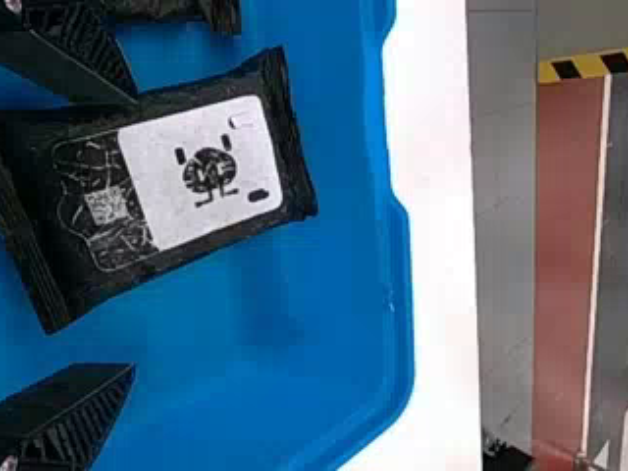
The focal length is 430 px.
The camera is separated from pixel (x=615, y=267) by 318.2 cm.
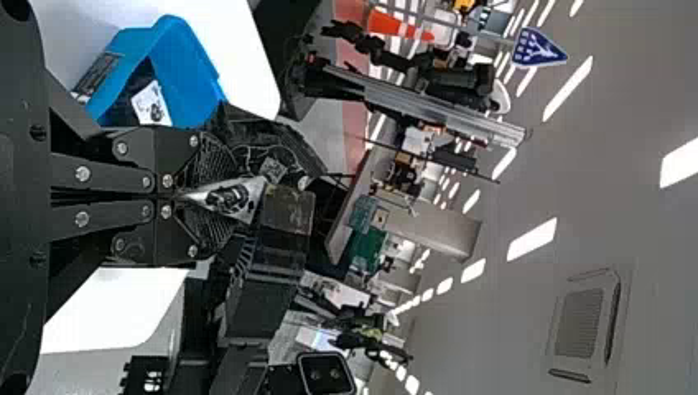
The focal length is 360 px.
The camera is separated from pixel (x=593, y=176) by 345.4 cm.
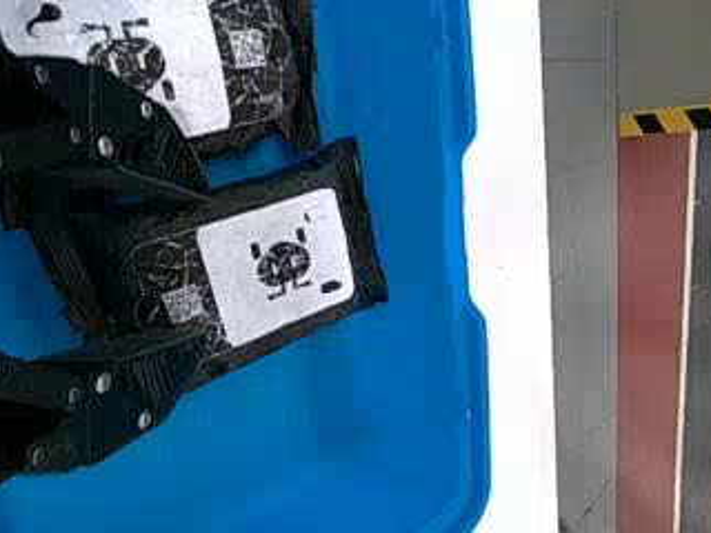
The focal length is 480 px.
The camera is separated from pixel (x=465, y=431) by 25.2 cm.
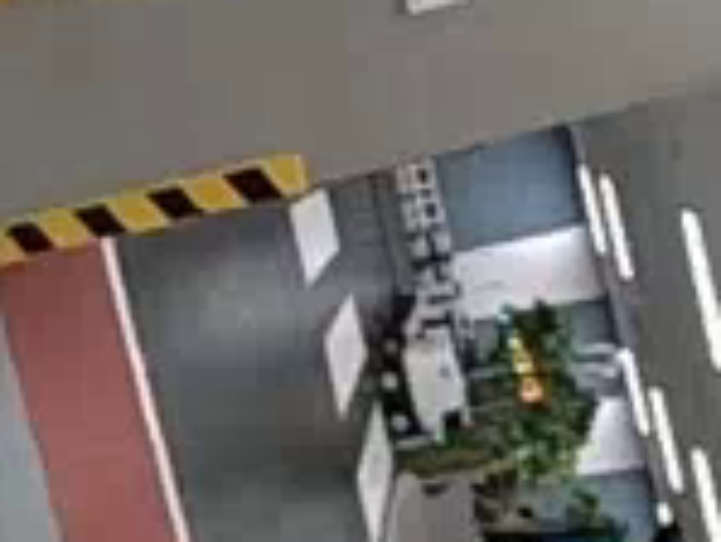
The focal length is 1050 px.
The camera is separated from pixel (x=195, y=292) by 431.6 cm.
